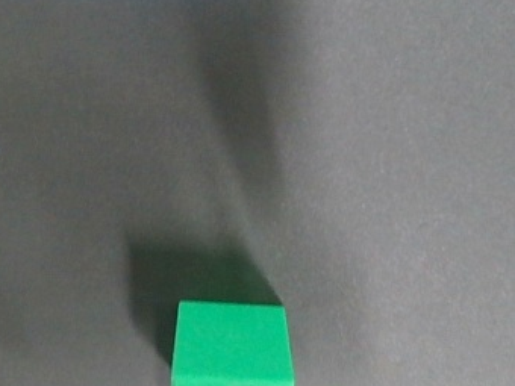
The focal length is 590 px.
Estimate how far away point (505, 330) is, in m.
0.201
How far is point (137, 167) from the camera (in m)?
0.168
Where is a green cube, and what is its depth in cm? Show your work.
Position in the image: (230, 357)
Endpoints: (171, 379), (292, 383)
Size in pixels = √((292 − 171)² + (383 − 379)²) = 121 px
Physical size ≈ 3.4 cm
Depth = focal length × physical size / size in pixels = 590 × 3.4 / 121 = 16.6 cm
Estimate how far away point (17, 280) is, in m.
0.188
